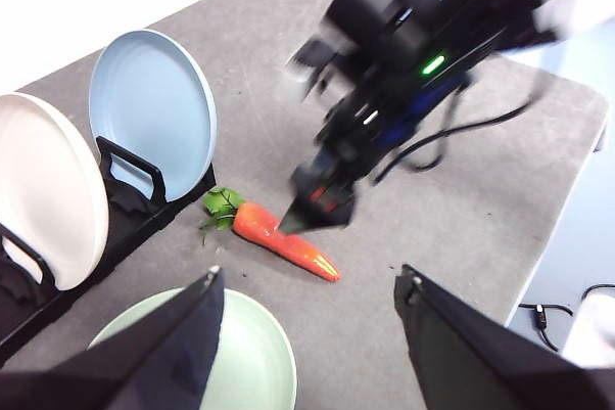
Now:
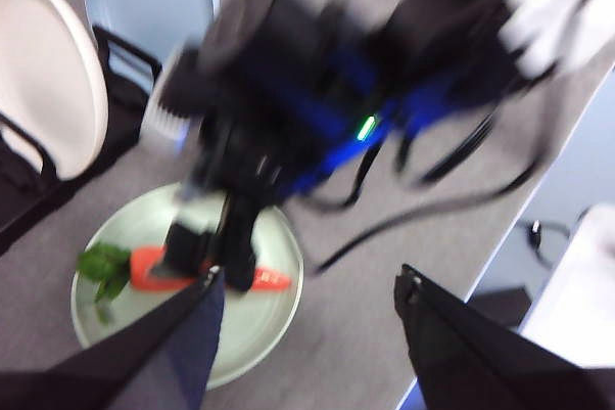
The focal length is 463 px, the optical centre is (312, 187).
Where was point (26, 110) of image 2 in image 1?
[28, 224]
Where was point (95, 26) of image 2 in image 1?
[99, 137]
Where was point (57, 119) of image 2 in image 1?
[58, 230]
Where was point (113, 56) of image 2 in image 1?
[115, 164]
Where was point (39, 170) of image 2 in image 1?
[39, 281]
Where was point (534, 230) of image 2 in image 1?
[538, 311]
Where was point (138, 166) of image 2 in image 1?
[136, 271]
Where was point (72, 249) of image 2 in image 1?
hidden
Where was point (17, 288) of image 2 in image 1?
hidden
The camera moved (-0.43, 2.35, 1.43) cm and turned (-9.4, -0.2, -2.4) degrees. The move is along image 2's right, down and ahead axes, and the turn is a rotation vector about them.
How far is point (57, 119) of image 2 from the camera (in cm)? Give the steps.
Same point in image 1: (58, 230)
Lens distortion: small
Corrected for the turn = (58, 230) rotated by (9.4, 0.2, 2.4) degrees = (60, 143)
Disparity in y = 143 - 119 = 24 px
Pixels from centre = 143 - 187 = -44 px
Depth = (focal length * move down - pixels from centre * move ahead) / disparity = (463 * 2.35 - (-44) * 1.43) / 24 = (1088.05 - (-62.92)) / 24 = 1150.97 / 24 = 48.0 cm
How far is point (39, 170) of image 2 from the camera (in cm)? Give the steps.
Same point in image 1: (39, 281)
Lens distortion: small
Corrected for the turn = (39, 281) rotated by (9.4, 0.2, 2.4) degrees = (44, 193)
Disparity in y = 193 - 170 = 23 px
Pixels from centre = 193 - 187 = 6 px
Depth = (focal length * move down - pixels from centre * move ahead) / disparity = (463 * 2.35 - 6 * 1.43) / 23 = (1088.05 - 8.58) / 23 = 1079.47 / 23 = 46.9 cm
